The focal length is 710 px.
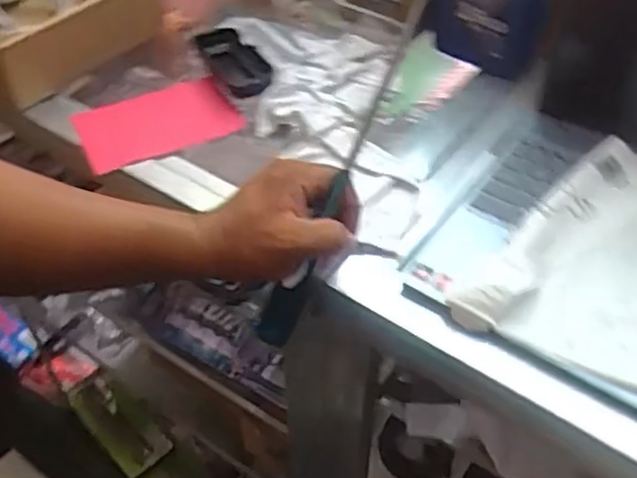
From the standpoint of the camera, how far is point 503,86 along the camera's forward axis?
724mm

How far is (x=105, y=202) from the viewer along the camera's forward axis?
50.5cm

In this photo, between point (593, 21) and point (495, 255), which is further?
point (593, 21)

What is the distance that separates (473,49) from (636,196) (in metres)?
0.26

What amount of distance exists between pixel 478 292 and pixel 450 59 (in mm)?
337

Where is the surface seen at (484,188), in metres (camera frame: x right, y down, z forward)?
(0.140, -0.043, 0.597)

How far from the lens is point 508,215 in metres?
0.57

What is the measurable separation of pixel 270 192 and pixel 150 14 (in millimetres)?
399

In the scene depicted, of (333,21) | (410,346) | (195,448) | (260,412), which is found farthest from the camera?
(195,448)

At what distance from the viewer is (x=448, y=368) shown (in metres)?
0.52

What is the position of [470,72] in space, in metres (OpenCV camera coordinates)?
(0.160, -0.176, 0.746)

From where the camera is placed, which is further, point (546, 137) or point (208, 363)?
point (208, 363)

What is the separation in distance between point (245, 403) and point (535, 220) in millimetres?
573

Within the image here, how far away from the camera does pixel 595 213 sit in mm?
568

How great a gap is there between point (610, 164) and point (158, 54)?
0.71 m

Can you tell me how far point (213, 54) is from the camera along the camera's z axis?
0.75 m

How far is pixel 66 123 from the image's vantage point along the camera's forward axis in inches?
26.29

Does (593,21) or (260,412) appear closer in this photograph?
(593,21)

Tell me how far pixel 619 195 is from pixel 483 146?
129 mm

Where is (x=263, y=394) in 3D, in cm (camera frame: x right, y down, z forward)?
(-7.8, 22.1, 101.0)

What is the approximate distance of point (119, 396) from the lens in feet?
4.92

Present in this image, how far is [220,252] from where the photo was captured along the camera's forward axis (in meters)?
0.50

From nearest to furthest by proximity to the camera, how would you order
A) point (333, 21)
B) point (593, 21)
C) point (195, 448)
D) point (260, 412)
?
point (593, 21) → point (333, 21) → point (260, 412) → point (195, 448)
